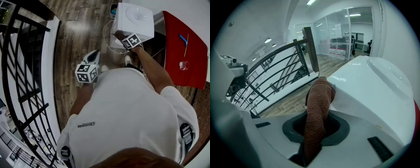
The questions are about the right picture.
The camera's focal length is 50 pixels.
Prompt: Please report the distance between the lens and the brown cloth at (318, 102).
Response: 0.08 metres

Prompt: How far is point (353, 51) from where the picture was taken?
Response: 2.35 metres

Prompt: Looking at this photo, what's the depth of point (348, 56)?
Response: 1.93 metres

